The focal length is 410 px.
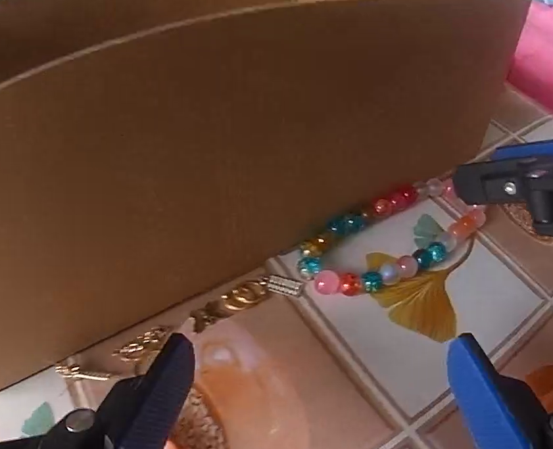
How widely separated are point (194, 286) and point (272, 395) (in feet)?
0.182

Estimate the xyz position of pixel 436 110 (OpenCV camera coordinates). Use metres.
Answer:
(0.075, -0.055, 0.177)

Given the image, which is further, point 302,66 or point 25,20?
point 25,20

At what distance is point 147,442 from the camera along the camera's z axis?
0.256 feet

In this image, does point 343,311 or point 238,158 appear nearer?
point 238,158

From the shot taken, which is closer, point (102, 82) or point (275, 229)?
point (102, 82)

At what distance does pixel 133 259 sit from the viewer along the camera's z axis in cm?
13.6

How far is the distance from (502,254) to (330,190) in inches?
3.76

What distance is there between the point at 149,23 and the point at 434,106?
0.782ft

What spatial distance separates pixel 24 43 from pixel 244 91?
245 millimetres

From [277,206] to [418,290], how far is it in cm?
7.2

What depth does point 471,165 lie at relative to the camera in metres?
0.164

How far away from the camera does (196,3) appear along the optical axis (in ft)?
0.974

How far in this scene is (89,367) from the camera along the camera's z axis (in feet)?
0.476

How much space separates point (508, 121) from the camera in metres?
0.266

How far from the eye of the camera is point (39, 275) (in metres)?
0.115

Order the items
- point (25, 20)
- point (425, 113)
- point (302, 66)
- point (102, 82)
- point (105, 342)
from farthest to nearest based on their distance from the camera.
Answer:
point (25, 20) → point (425, 113) → point (105, 342) → point (302, 66) → point (102, 82)

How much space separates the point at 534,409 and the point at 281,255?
129mm

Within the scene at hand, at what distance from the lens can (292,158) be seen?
14.8 centimetres

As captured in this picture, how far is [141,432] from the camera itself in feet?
0.251

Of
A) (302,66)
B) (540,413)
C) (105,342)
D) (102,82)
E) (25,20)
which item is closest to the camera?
(540,413)

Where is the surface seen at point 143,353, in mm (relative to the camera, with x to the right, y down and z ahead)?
(-54, 51, 150)

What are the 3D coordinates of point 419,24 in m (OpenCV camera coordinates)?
(0.052, -0.077, 0.134)
